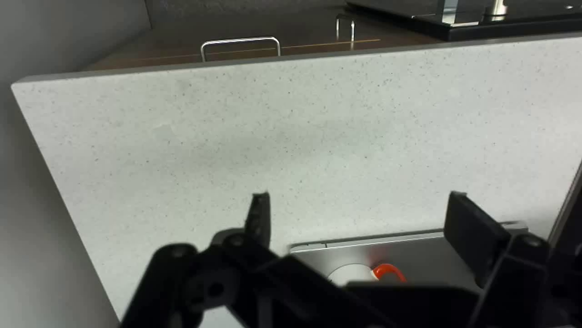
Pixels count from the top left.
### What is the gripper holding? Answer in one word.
Nothing

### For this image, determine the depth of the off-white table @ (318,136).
40.2cm

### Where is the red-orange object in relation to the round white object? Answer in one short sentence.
The red-orange object is right next to the round white object, on its right.

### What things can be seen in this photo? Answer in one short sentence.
There is a speckled white countertop, dark cabinet fronts with metal handles, a glossy black surface, a grey sink-like basin with a white and a red-orange item, and black gripper fingers.

